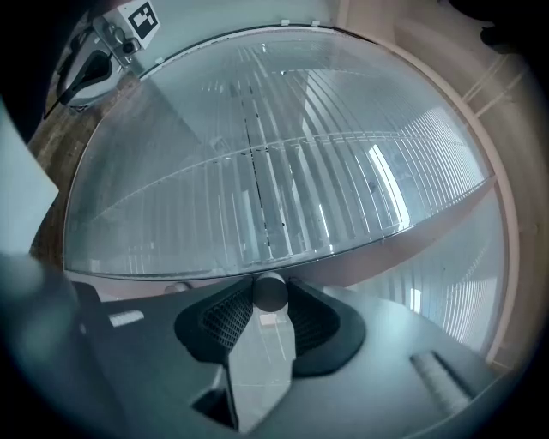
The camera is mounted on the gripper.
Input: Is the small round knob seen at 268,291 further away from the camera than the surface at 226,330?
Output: yes
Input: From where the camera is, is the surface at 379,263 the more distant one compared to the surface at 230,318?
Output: yes
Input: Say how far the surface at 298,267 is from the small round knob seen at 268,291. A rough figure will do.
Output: 33 mm
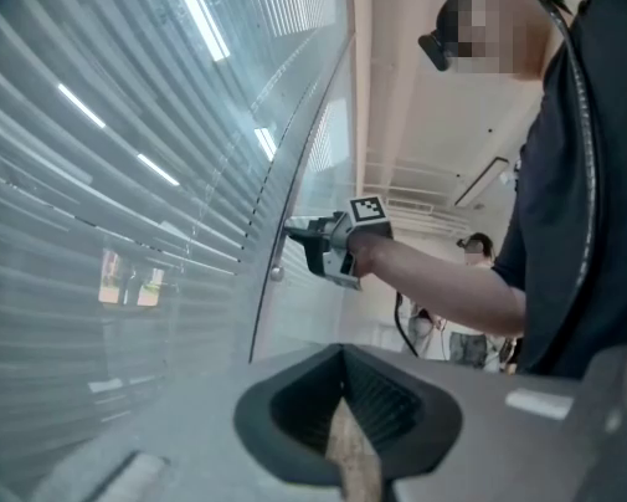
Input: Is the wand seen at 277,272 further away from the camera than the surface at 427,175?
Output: no
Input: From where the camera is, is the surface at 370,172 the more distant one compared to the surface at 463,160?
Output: yes
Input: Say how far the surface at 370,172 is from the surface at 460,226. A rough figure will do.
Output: 2237 mm
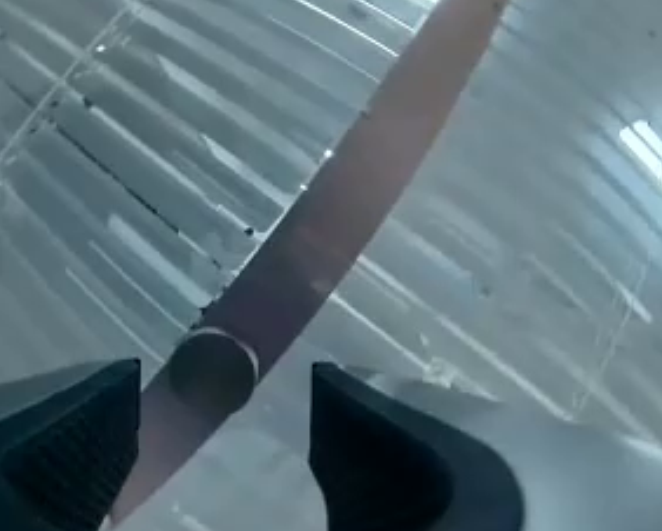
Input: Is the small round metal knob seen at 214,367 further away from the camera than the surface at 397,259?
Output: no
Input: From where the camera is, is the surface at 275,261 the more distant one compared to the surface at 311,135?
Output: no
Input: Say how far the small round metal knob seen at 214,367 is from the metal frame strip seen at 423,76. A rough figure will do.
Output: 138 mm
